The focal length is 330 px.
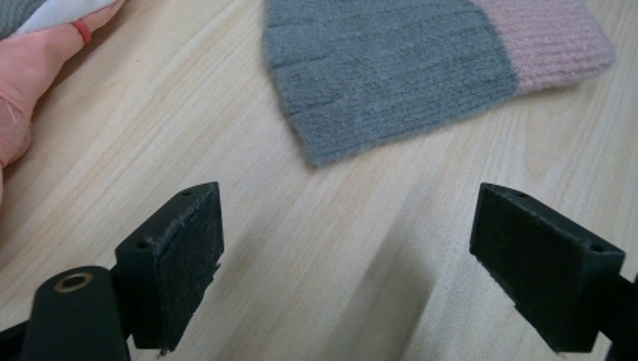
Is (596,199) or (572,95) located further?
(572,95)

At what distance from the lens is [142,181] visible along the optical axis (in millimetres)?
121

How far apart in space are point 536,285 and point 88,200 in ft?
0.457

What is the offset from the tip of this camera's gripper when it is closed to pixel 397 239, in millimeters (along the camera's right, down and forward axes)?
(20, 14, 7)

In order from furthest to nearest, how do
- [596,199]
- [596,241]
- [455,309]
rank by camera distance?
[596,199]
[455,309]
[596,241]

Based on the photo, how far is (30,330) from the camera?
4.9cm

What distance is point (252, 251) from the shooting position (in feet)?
0.376

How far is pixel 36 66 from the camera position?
0.370 feet

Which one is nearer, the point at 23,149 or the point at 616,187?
the point at 23,149

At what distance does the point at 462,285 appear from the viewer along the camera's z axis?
11.6 centimetres

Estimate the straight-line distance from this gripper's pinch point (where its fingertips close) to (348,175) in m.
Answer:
0.019

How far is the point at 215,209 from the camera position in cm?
9.0

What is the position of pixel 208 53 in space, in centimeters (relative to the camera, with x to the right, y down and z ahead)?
(-5.0, -5.8, 14.7)

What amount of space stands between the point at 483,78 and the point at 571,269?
0.105m

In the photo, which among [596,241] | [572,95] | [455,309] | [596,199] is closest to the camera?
[596,241]

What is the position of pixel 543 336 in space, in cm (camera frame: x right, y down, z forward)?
(4.8, 3.3, 6.9)

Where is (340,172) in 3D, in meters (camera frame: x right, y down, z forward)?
(0.009, -0.003, 0.130)

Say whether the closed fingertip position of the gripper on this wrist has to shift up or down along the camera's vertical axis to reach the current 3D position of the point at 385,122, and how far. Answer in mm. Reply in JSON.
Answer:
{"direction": "up", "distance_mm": 31}

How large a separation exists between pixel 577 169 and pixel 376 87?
9.4 cm

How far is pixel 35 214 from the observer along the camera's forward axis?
0.371 feet

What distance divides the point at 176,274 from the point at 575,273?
0.258 ft

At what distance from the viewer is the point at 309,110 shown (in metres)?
0.132

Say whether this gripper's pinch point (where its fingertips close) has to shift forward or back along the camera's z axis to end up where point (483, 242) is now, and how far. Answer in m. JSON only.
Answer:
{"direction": "back", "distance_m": 0.025}

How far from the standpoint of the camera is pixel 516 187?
0.134 m

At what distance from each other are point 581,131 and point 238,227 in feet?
0.517

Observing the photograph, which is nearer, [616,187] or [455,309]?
[455,309]
